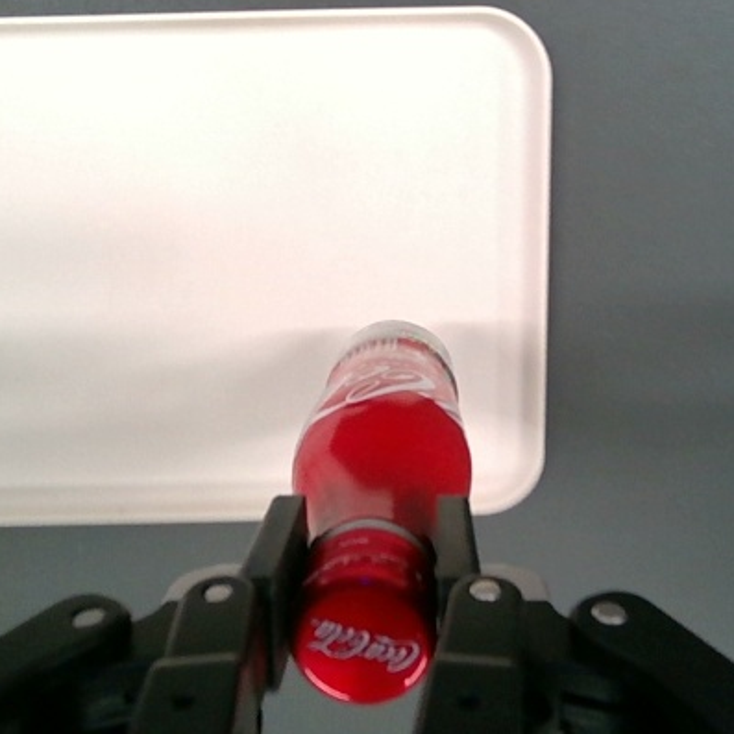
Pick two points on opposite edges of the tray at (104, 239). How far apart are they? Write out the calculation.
Physical size ≈ 27.1 cm
Edge pixels: (174, 15), (186, 520)
Size in pixels = √((186 − 174)² + (520 − 15)²) = 505 px
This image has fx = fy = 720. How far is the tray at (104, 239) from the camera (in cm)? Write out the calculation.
Distance from the camera = focal length × physical size / size in pixels = 720 × 27.1 / 505 = 38.6 cm
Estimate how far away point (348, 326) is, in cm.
38.2
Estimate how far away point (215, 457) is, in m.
0.40
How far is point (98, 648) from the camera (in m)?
0.10
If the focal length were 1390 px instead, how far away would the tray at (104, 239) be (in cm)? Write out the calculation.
Distance from the camera = focal length × physical size / size in pixels = 1390 × 27.1 / 505 = 74.6 cm
